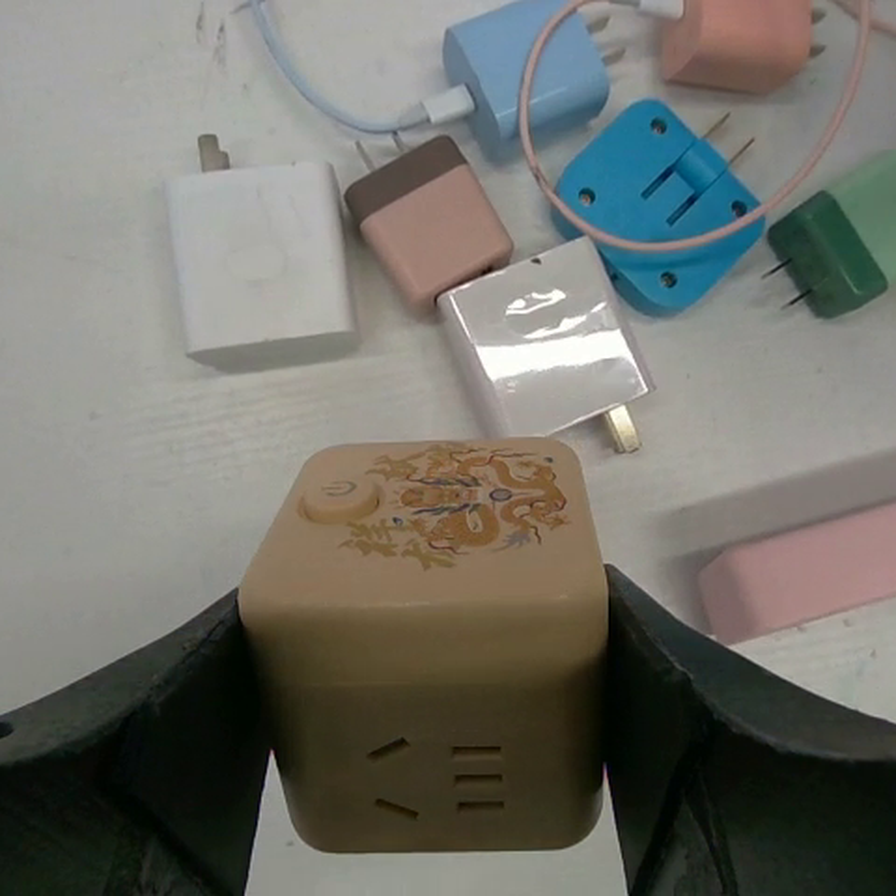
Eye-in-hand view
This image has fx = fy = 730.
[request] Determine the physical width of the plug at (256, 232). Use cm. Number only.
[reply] 5.1
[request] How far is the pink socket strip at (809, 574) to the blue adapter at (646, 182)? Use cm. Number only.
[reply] 13.8
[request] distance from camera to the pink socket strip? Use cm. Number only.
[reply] 21.9
